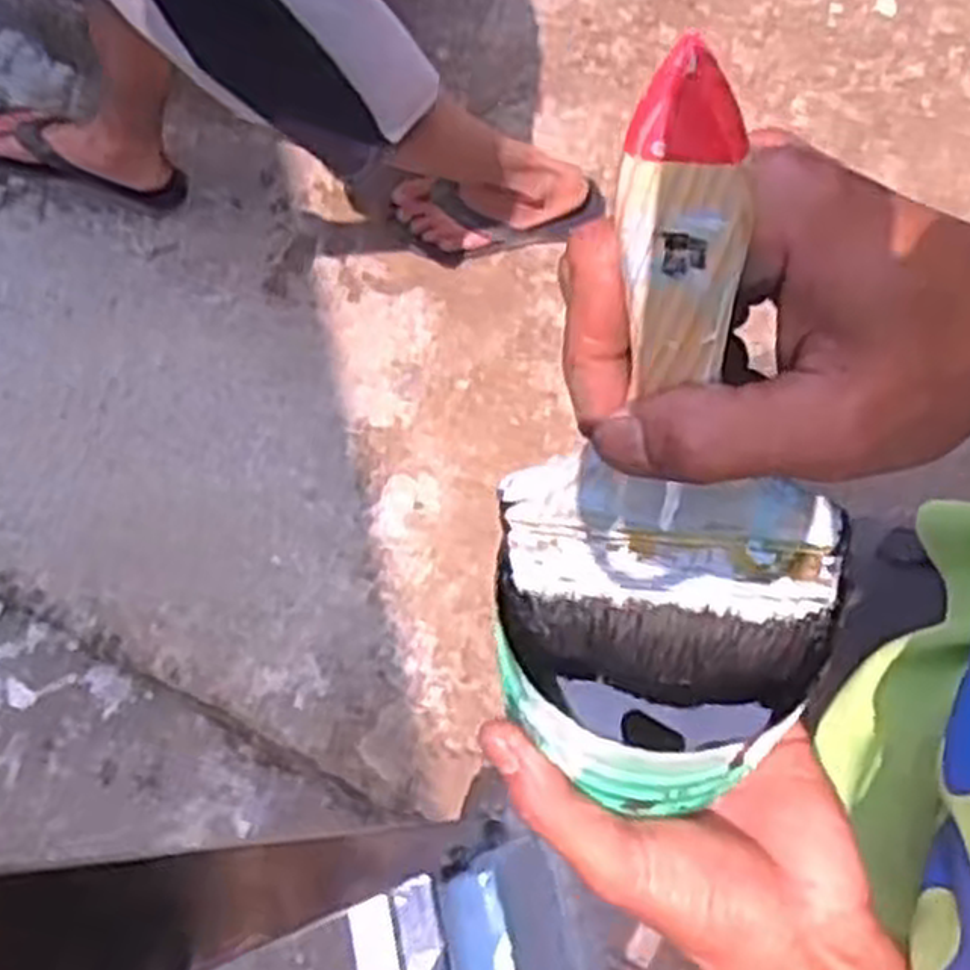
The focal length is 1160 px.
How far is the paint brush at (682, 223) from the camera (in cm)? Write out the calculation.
Opposite edges: (682, 36), (677, 706)
True span across the line of sight ≈ 17.0 cm
Apparent span = √((682 − 677)² + (706 − 36)²) = 670 px
Depth = focal length × true span / apparent span = 1160 × 17.0 / 670 = 29.4 cm
